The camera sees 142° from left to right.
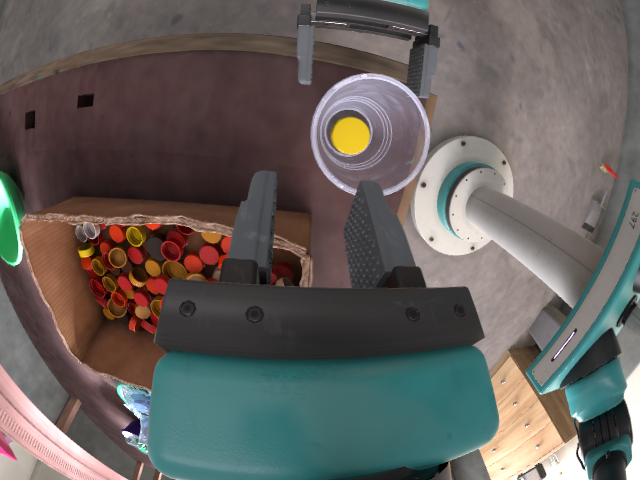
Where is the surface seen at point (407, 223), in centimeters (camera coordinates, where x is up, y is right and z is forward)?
(7.0, 37.2, 105.1)

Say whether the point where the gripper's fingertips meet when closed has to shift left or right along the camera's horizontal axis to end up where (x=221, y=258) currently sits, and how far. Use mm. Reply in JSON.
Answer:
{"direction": "left", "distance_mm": 122}

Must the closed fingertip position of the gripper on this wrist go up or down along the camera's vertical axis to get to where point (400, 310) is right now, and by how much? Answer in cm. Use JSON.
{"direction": "down", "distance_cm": 3.8}

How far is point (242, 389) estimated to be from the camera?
4.8 centimetres

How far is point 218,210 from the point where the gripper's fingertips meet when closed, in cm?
17.2

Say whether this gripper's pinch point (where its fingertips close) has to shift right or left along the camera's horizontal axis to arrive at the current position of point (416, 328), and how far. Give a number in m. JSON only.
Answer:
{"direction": "right", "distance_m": 0.030}

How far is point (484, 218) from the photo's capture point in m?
0.763

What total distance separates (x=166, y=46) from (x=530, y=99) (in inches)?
54.98

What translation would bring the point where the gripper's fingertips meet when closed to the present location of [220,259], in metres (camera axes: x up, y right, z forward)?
(-0.043, -0.123, 0.181)

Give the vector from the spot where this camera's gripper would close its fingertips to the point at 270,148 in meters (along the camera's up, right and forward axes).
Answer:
(0.088, -0.054, 0.152)

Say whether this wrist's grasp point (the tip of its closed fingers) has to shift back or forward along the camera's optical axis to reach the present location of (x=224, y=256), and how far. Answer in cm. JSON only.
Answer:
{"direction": "forward", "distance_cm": 18.0}

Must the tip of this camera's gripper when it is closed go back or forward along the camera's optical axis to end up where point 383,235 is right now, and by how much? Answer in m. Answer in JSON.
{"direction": "back", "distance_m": 0.034}

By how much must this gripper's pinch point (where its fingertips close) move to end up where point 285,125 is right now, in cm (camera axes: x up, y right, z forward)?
(11.2, -3.6, 14.2)

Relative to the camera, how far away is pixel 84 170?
26.7cm

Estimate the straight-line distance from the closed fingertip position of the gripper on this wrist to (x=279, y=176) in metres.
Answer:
0.183

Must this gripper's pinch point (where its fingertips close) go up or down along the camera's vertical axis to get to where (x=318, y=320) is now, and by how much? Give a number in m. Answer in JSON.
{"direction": "down", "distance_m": 0.038}

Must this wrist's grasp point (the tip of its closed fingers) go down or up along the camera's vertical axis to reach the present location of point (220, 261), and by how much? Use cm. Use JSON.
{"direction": "down", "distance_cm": 4.5}

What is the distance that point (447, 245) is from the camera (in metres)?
1.055
